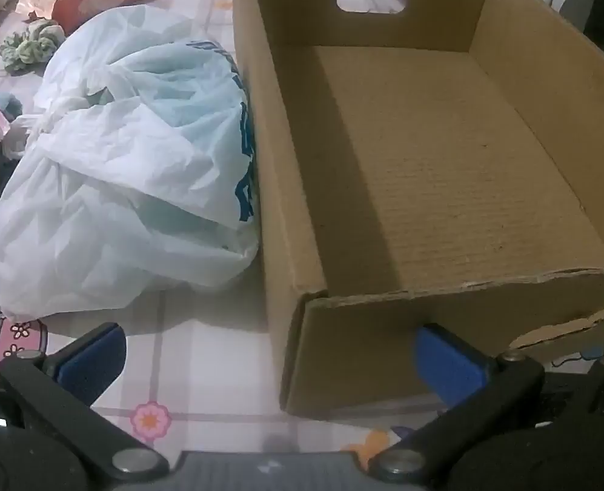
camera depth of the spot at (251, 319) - 0.256 m
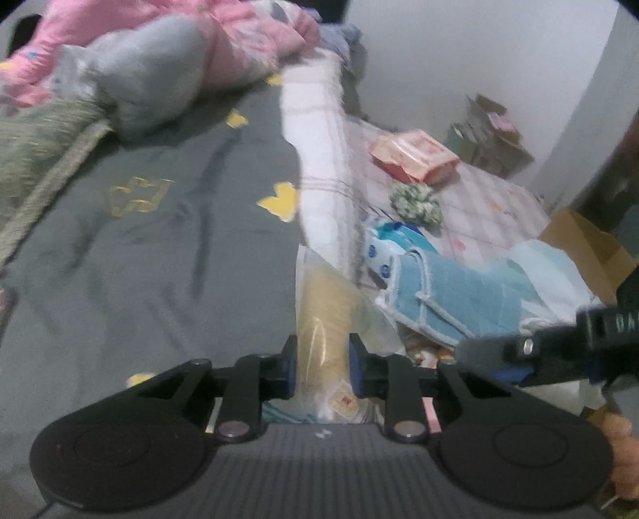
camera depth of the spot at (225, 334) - 0.185 m
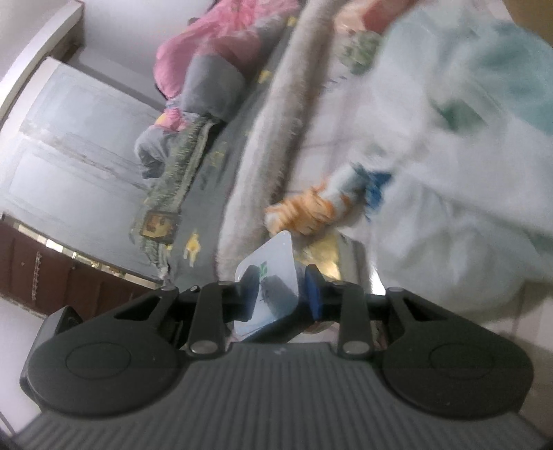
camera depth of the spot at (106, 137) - 2.271 m
